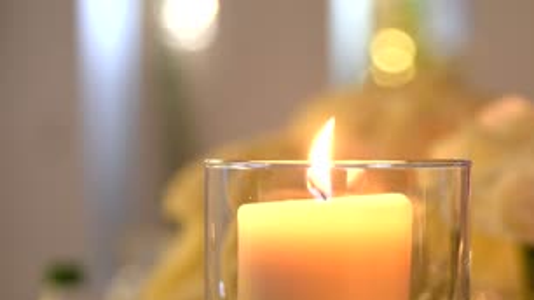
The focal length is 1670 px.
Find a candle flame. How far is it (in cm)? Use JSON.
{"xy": [321, 161], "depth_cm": 65.8}
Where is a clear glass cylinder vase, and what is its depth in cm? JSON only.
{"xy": [337, 290], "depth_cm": 65.5}
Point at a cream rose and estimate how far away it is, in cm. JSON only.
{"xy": [526, 170], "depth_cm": 88.3}
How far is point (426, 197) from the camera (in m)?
0.681
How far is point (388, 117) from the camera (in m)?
1.176
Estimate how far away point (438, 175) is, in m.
0.682
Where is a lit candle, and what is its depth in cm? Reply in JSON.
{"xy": [323, 293], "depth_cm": 65.5}
